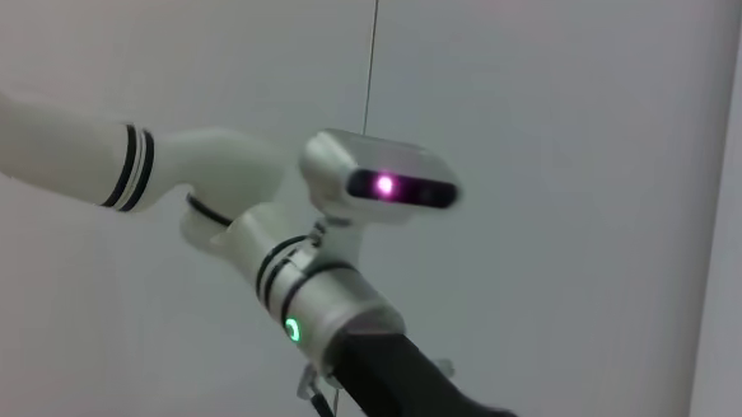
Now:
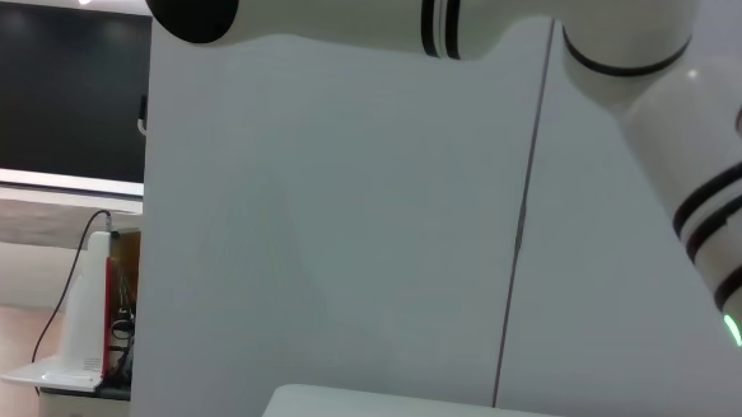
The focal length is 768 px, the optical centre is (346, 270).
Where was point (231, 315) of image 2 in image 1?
[56, 387]
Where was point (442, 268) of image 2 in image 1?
[274, 331]
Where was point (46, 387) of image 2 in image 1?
out of view
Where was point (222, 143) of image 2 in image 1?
[43, 209]
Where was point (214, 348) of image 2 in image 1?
out of view
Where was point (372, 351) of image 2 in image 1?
out of view
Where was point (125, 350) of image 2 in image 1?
out of view
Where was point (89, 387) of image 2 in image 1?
out of view
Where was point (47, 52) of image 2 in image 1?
out of view
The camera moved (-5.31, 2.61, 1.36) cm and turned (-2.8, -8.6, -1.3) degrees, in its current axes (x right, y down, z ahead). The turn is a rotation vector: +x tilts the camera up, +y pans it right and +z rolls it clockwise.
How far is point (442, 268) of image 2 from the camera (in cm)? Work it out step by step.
Same point in image 1: (274, 331)
Lens distortion: small
Without the rotation = (274, 331) rotated by (2.8, 8.6, 1.3) degrees = (389, 293)
Disparity in x = 389 - 442 = -53 px
Pixels from centre = 389 - 346 = 43 px
Depth = (focal length · move right - pixels from centre · move ahead) / disparity = (768 · (-5.31) - 43 · 1.36) / (-53) = (-4078.08 - 58.48) / (-53) = -4136.56 / (-53) = 78.0 cm
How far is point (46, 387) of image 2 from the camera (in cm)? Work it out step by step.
Same point in image 1: out of view, so can't triangulate
Depth by eye ≈ 227.7 cm
